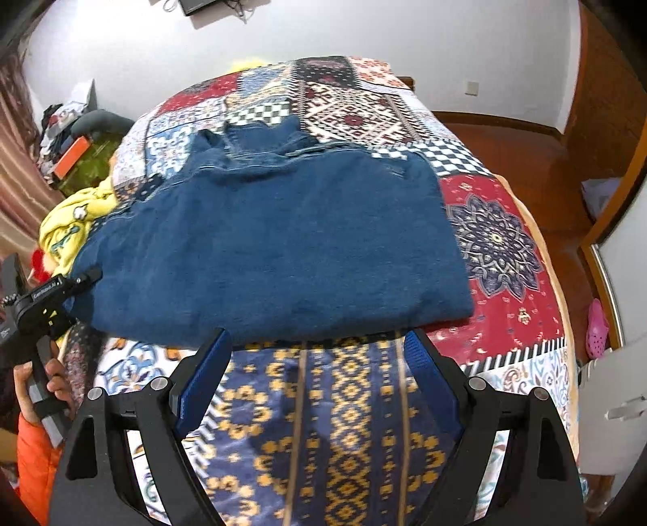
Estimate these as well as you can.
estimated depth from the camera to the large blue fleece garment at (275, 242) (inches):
8
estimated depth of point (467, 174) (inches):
9
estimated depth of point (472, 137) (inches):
42
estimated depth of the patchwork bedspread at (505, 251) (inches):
7
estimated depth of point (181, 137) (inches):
18
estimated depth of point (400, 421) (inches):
5
